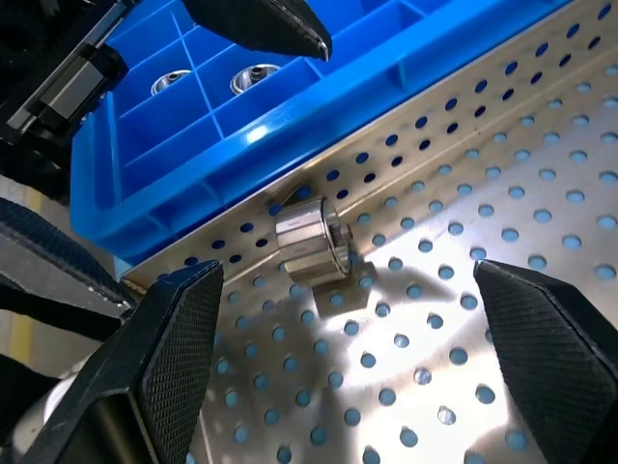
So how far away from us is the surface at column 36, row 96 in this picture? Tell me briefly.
The estimated depth of the surface at column 36, row 96 from the camera is 9.8 centimetres.
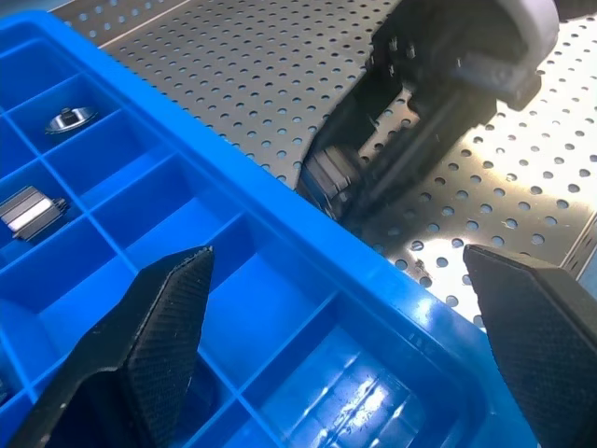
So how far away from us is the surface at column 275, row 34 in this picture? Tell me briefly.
The estimated depth of the surface at column 275, row 34 from the camera is 32.8 centimetres.
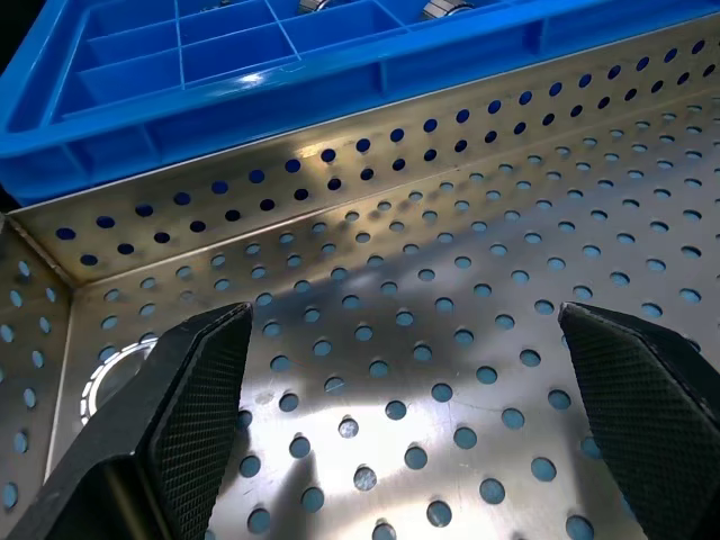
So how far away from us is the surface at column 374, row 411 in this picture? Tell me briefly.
The estimated depth of the surface at column 374, row 411 from the camera is 13.3 centimetres.
